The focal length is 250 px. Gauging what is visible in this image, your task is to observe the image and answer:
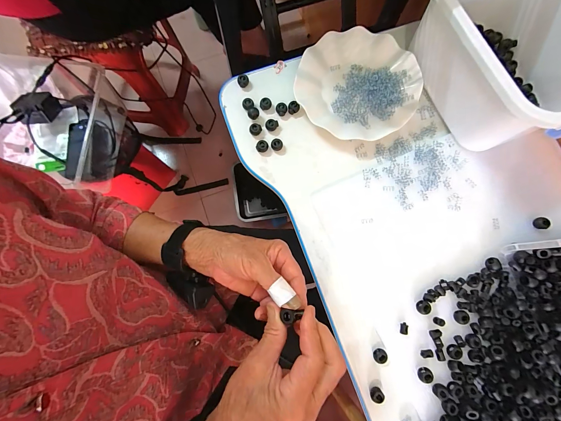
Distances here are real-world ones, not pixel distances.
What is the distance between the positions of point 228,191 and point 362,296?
0.79m

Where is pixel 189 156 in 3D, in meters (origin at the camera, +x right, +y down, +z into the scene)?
(-0.381, -0.228, 1.076)

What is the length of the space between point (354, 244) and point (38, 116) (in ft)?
2.76

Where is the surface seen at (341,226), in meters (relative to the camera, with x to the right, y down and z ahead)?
(0.089, 0.023, 0.370)

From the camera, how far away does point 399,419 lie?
0.33m

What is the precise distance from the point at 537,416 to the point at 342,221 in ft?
1.07

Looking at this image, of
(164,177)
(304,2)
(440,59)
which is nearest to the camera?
(440,59)

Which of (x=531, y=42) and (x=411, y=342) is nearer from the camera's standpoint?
(x=411, y=342)

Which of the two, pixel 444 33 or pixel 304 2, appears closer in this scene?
pixel 444 33

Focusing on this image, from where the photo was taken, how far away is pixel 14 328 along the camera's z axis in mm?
174

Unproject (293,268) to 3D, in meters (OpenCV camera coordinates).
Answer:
(0.015, 0.065, 0.286)

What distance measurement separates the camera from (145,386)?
25.9cm

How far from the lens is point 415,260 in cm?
36.1

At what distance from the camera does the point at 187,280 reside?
32.8 cm

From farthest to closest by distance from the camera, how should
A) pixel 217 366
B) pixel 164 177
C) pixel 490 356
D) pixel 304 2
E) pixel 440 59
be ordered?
pixel 164 177 > pixel 304 2 > pixel 217 366 > pixel 440 59 > pixel 490 356

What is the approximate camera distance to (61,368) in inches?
7.77

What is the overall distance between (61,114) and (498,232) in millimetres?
1039

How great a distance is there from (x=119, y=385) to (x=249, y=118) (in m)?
0.36

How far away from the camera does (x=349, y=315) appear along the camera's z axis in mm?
350

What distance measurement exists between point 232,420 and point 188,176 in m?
0.96

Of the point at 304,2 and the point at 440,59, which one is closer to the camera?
the point at 440,59

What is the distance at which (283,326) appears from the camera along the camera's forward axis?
25.3 cm

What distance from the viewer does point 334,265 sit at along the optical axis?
1.192 feet
